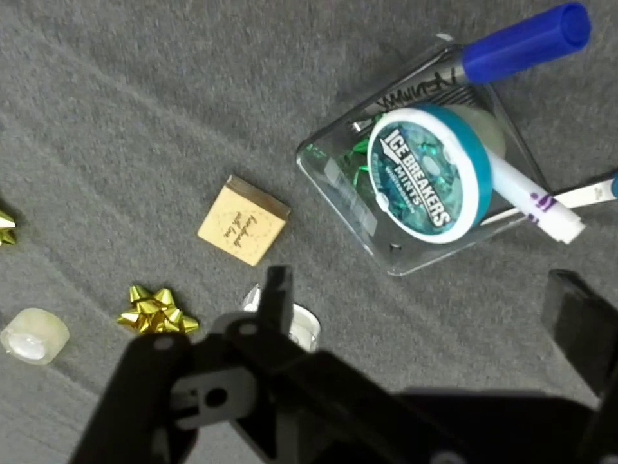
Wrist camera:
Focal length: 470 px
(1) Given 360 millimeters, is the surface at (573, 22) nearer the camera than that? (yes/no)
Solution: yes
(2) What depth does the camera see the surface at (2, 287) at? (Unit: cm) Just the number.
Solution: 47.3
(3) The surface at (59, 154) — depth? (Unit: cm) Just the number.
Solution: 37.3
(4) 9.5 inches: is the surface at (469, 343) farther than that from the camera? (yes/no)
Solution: yes
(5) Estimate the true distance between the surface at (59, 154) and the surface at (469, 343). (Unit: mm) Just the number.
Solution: 371
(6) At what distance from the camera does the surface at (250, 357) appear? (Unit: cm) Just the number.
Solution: 10.5
